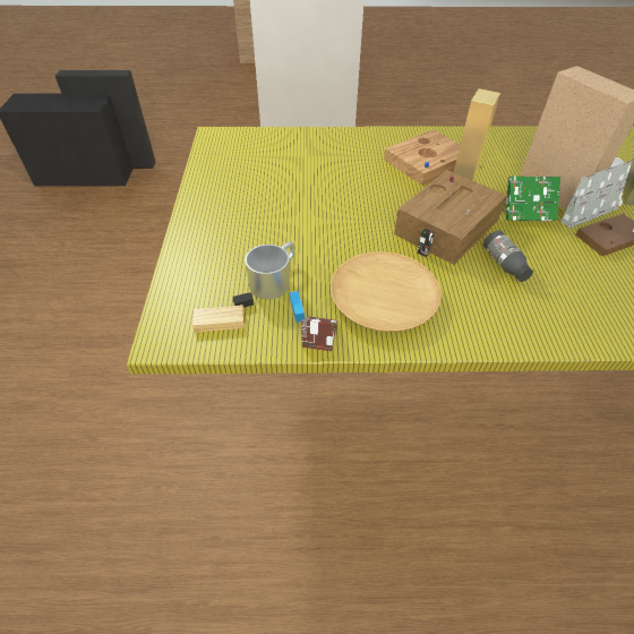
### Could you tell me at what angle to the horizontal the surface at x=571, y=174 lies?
90°

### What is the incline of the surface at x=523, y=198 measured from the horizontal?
49°

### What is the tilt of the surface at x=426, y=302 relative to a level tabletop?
22°

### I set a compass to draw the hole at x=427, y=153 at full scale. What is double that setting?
4 centimeters

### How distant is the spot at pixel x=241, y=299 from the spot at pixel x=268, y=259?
10 centimeters

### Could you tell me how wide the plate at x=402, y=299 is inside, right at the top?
19 centimeters

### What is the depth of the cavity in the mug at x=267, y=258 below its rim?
6 centimeters

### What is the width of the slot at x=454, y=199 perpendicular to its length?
3 centimeters

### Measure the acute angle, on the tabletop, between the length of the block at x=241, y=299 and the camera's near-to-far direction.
70°

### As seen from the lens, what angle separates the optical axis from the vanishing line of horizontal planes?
49°

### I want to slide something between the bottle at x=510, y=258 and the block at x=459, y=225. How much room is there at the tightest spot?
2 centimeters

